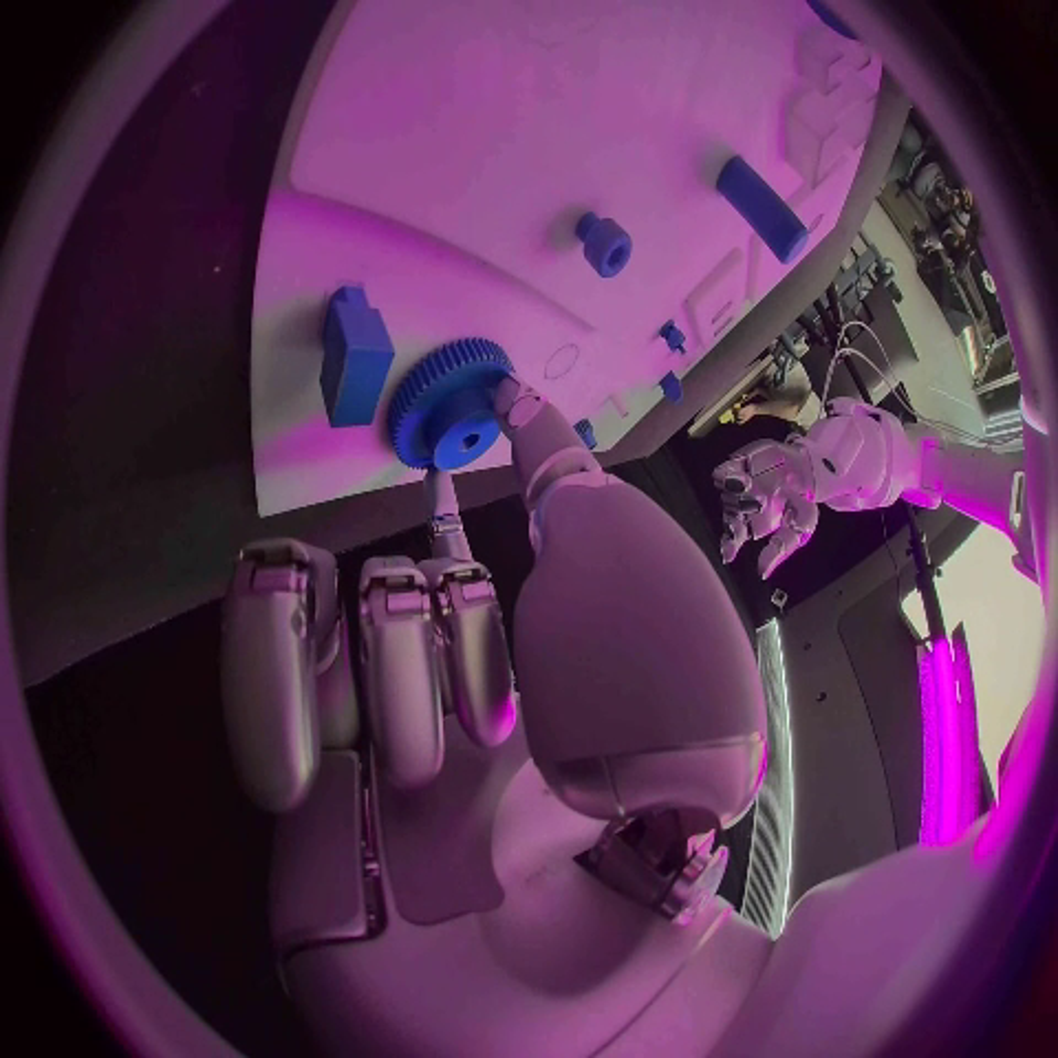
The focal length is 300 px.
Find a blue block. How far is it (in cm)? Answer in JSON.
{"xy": [353, 355], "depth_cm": 5.5}
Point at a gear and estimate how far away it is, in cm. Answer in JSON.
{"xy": [450, 402], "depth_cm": 11.4}
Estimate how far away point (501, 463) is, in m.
0.23
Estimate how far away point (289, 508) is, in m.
0.11
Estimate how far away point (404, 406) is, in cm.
10.5
